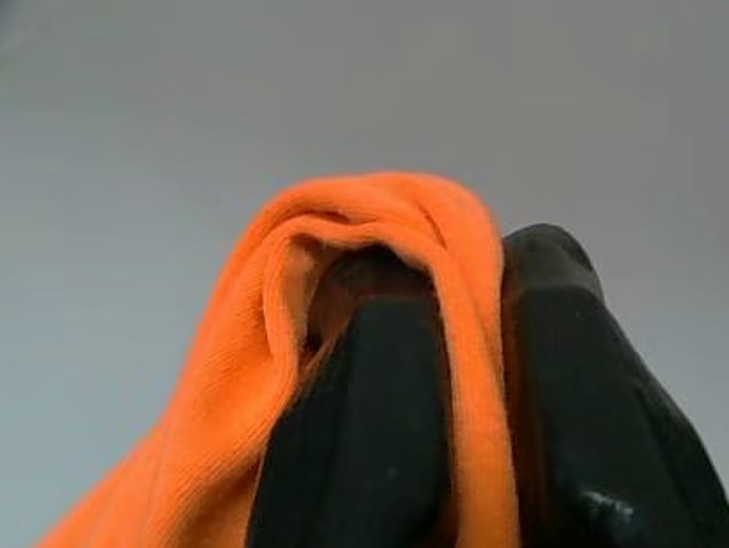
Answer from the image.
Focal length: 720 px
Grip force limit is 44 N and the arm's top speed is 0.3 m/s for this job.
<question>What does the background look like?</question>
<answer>The background is a plain, smooth grey surface with nothing else on it.</answer>
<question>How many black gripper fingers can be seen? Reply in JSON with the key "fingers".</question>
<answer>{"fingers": 2}</answer>
<question>Check whether the spot at pixel (230,341) lies at a greater depth than the spot at pixel (503,445). Answer yes or no.</question>
<answer>Yes.</answer>
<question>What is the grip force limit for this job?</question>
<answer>The grip force limit is 44 N.</answer>
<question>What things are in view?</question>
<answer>An orange piece of fabric and the black fingers of a gripper are in view, against a plain grey background.</answer>
